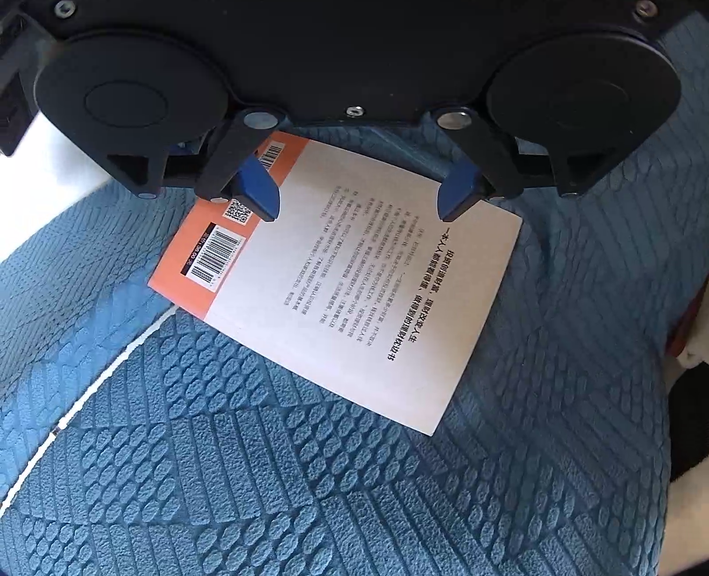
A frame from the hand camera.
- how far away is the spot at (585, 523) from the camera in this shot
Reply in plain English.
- The camera sees the spot at (585, 523) at a depth of 0.111 m.
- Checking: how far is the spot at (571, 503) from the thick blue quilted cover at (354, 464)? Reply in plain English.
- Taking depth into account, the spot at (571, 503) and the thick blue quilted cover at (354, 464) are 0.123 m apart.
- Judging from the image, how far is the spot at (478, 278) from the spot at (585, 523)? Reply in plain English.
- Straight-line distance, the spot at (478, 278) to the spot at (585, 523): 0.161 m.
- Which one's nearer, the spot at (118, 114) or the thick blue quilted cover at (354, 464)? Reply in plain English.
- Of the spot at (118, 114) and the thick blue quilted cover at (354, 464), the one in front from the camera's view is the spot at (118, 114).
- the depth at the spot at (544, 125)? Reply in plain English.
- The camera is separated from the spot at (544, 125) by 0.055 m.
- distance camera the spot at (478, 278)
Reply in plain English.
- Along the camera's viewing axis, the spot at (478, 278) is 0.189 m out.
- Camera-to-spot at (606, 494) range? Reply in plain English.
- From the lens, the spot at (606, 494) is about 0.120 m away.
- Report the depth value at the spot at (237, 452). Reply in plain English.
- The camera sees the spot at (237, 452) at a depth of 0.148 m.
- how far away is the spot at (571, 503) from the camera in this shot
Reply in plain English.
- From where the picture was taken, the spot at (571, 503) is about 0.122 m away.
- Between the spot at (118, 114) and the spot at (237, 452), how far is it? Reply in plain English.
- The actual distance between the spot at (237, 452) and the spot at (118, 114) is close to 0.155 m.
